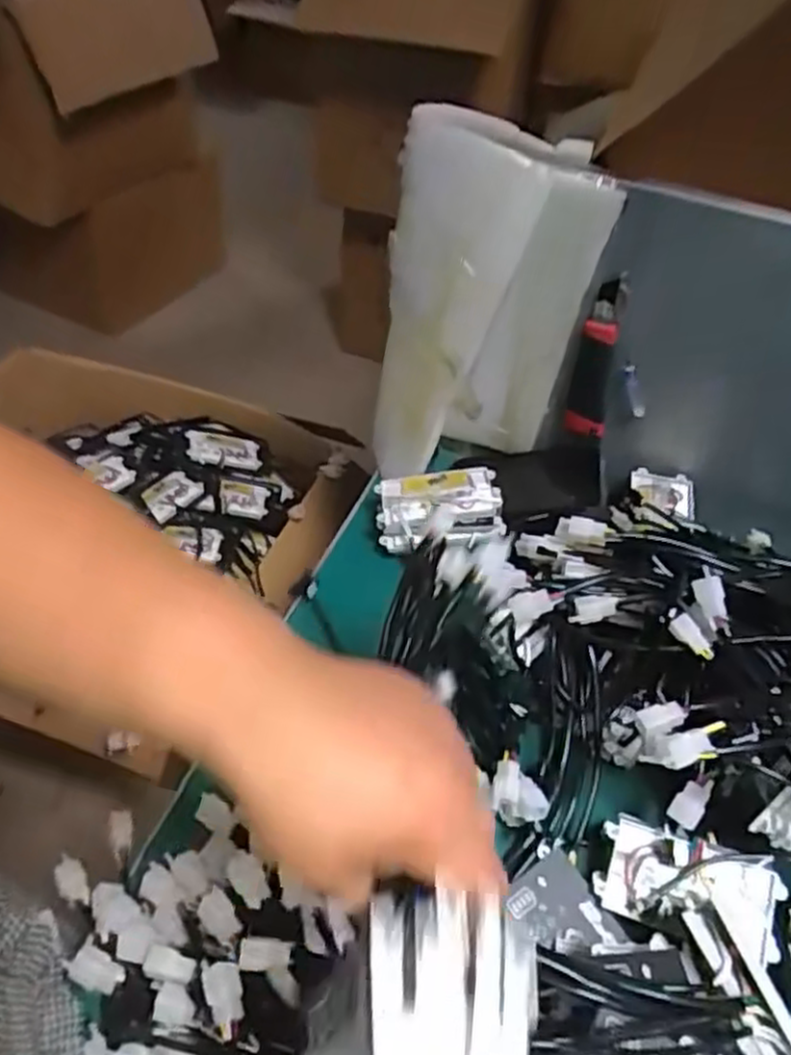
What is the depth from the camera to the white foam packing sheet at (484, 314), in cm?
76.1
